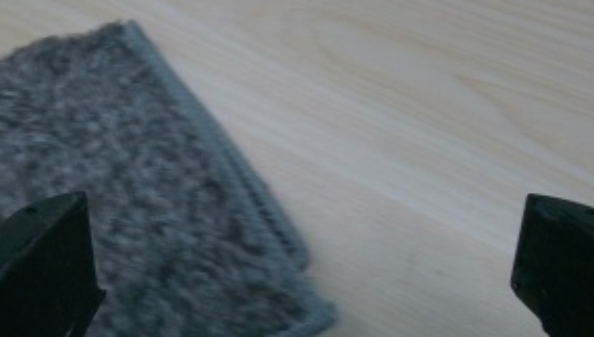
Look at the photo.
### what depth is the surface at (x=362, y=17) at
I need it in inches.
Looks like 8.5 inches.

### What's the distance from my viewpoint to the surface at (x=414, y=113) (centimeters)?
Estimated at 18.9 centimeters.

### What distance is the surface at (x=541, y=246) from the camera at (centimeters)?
8.6 centimeters.

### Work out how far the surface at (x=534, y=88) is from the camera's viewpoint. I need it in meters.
0.199 meters.

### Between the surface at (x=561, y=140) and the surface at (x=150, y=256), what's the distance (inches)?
It's about 6.4 inches.

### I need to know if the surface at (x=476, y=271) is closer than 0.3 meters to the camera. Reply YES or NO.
YES

